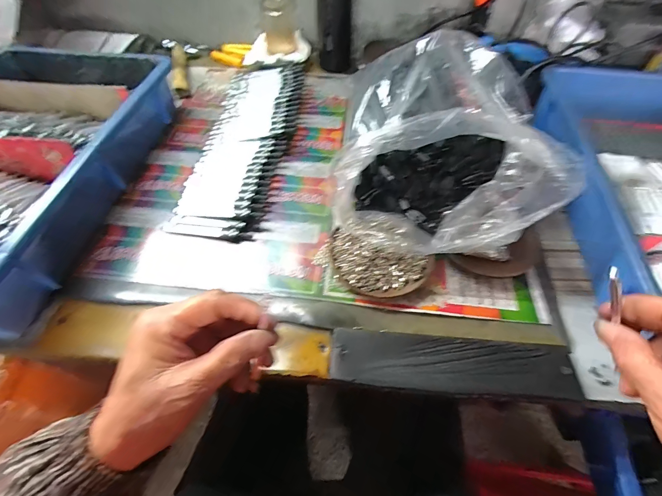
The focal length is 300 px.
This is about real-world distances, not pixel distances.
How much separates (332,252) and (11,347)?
1.136 ft

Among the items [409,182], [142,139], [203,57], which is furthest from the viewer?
[203,57]

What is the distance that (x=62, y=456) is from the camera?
17.3 centimetres

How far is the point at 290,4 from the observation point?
551 millimetres

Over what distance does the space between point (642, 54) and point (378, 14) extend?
436 millimetres

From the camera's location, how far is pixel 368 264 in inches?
12.87

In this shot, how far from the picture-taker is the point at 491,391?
0.278 meters

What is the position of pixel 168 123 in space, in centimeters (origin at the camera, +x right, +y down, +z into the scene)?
(-25.5, -19.6, 47.6)

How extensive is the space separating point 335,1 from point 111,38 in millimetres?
425

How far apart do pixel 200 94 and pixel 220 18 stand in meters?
0.188

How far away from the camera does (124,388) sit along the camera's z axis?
17.3cm

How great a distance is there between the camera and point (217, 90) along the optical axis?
1.758 ft

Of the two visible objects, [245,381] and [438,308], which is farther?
[438,308]

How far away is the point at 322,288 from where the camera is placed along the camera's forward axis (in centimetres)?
33.6

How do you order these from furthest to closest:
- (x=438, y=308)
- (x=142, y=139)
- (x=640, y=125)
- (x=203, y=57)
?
(x=203, y=57), (x=640, y=125), (x=142, y=139), (x=438, y=308)

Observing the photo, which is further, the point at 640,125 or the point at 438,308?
the point at 640,125

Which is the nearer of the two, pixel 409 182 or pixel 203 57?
pixel 409 182

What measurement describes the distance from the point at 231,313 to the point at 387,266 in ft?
0.599

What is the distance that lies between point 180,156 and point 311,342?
347mm

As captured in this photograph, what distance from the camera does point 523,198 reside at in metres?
0.301

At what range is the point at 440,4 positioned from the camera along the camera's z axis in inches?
21.15

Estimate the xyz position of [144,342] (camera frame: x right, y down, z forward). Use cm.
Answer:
(-11.1, 5.6, 18.0)

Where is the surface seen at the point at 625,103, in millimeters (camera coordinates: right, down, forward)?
(458, -225, 470)
